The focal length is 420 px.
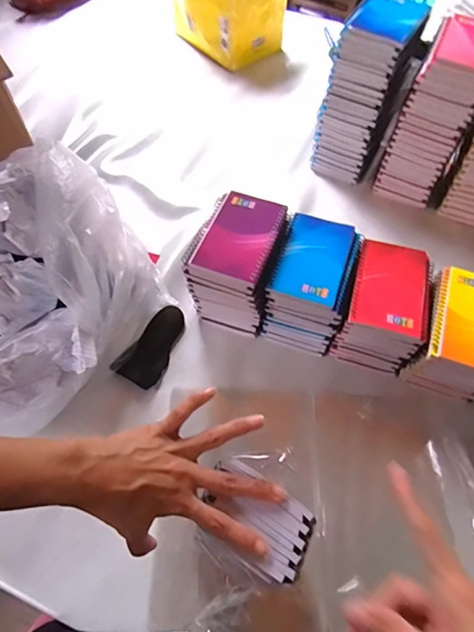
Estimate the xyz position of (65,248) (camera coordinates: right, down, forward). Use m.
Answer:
(-0.193, -0.076, 0.470)

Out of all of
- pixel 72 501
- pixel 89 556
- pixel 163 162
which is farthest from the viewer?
pixel 163 162

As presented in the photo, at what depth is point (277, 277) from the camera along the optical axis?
0.498 meters

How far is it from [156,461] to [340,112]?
1.935 ft

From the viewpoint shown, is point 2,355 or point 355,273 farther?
point 355,273

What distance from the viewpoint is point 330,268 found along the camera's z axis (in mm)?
504

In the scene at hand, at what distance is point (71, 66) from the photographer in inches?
34.38

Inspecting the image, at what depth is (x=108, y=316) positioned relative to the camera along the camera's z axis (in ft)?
1.645

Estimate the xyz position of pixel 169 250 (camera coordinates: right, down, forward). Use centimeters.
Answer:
(-10.4, -10.1, 64.3)

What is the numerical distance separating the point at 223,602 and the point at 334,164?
2.143ft

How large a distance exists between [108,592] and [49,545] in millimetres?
86

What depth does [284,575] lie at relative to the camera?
12.81 inches

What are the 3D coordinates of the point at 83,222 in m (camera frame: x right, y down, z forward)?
(-0.186, -0.114, 0.506)

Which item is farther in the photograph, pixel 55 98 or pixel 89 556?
pixel 55 98

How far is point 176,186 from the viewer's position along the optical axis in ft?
2.418

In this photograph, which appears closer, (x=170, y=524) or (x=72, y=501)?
(x=72, y=501)

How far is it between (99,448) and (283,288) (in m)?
0.271

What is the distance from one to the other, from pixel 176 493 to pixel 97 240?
0.333m

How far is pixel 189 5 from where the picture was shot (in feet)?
2.711

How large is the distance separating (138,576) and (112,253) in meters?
0.372

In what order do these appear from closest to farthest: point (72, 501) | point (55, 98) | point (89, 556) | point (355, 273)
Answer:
point (72, 501) < point (89, 556) < point (355, 273) < point (55, 98)

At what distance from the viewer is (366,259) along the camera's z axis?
20.61 inches

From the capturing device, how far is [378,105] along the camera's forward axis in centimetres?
62.0
